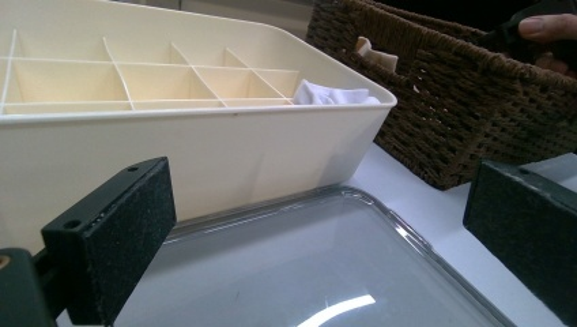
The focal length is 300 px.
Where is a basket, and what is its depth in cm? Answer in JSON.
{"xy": [448, 116], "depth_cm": 25.9}
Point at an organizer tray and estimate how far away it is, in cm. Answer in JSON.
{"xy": [204, 149], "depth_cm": 14.5}
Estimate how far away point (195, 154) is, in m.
0.14
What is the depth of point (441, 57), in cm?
25.5
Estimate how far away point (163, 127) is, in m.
0.12
